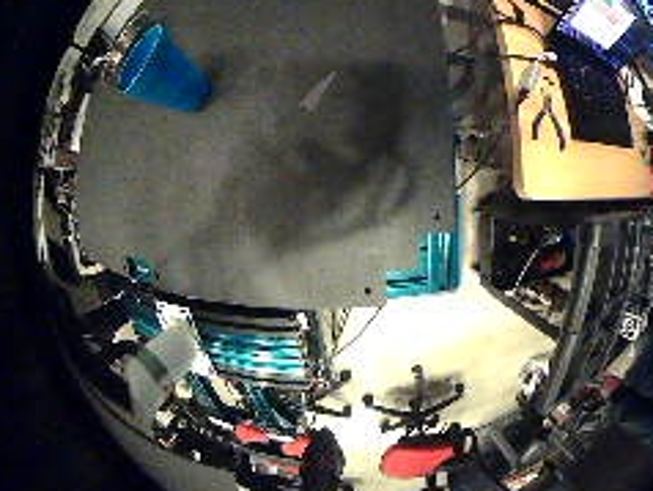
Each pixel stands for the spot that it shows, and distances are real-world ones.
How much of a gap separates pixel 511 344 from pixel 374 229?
2.184m

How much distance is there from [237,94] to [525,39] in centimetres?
56.5

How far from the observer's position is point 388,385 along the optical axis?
1.604 m

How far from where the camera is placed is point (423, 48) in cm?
19.5

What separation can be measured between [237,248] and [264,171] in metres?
0.110

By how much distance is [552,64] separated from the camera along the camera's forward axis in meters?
0.147

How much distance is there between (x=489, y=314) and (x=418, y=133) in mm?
1776

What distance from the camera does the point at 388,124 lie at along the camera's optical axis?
0.765 ft

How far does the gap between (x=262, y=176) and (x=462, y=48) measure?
62.3 centimetres

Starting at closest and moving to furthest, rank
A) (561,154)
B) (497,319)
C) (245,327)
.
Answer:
(561,154) < (245,327) < (497,319)

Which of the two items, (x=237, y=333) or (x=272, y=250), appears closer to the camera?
(x=272, y=250)

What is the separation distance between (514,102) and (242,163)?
0.452 meters

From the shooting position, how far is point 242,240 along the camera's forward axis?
29.4cm

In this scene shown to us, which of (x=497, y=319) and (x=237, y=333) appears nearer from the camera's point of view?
(x=237, y=333)

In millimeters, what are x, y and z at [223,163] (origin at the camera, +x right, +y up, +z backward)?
(-149, 103, -277)

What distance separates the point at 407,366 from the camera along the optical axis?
1.535 meters

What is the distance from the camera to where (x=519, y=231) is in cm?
95.6

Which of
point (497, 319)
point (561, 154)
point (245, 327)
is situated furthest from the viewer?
point (497, 319)

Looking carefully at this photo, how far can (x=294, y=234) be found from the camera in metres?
0.281

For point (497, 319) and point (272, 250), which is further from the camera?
point (497, 319)

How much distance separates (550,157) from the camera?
0.677 ft

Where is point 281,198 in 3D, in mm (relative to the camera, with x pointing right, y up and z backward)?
(-60, 57, -275)

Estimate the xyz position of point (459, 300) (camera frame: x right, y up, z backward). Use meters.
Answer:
(0.945, -0.460, -1.360)
